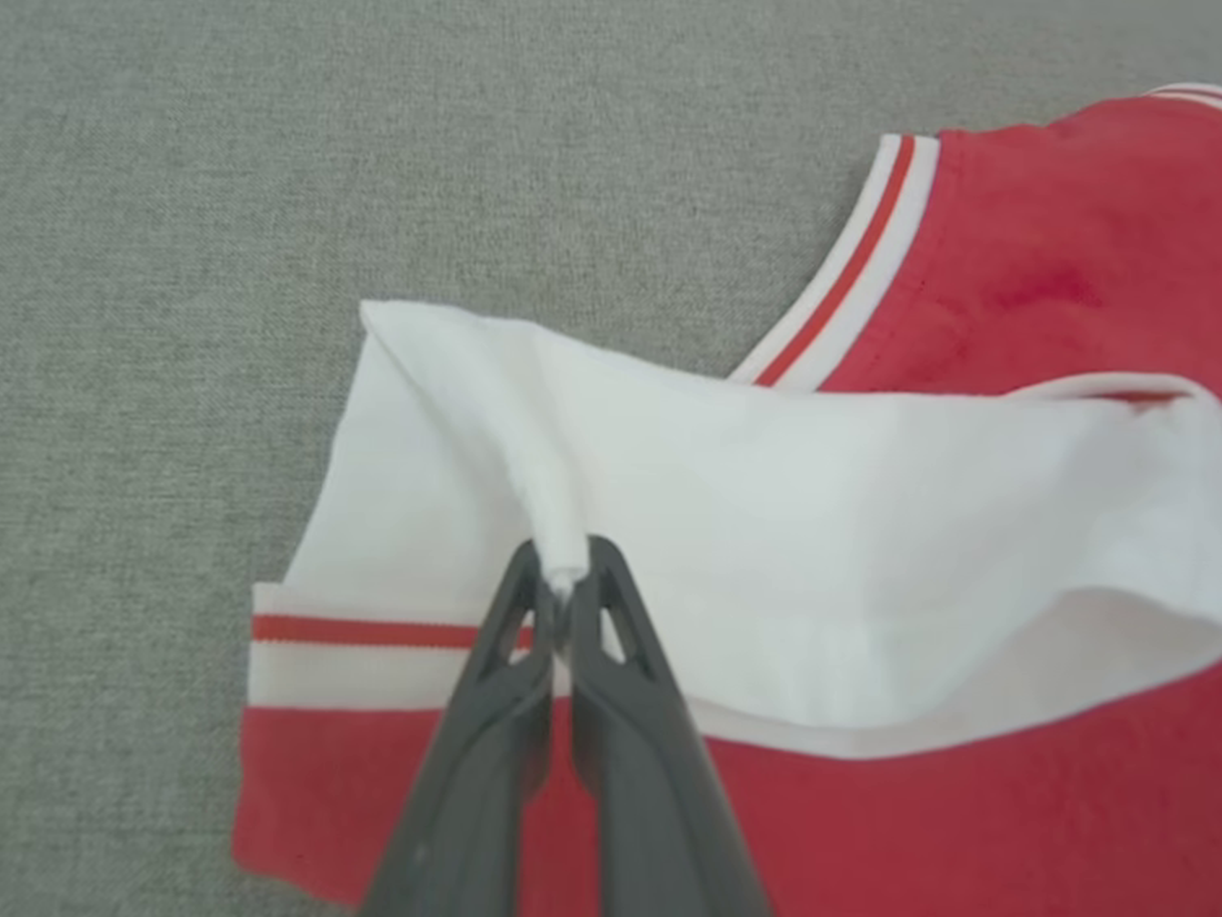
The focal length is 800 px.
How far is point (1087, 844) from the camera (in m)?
0.112
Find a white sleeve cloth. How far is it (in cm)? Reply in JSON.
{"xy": [941, 568], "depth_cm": 11.1}
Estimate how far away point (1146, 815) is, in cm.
11.2
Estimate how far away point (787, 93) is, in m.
0.196
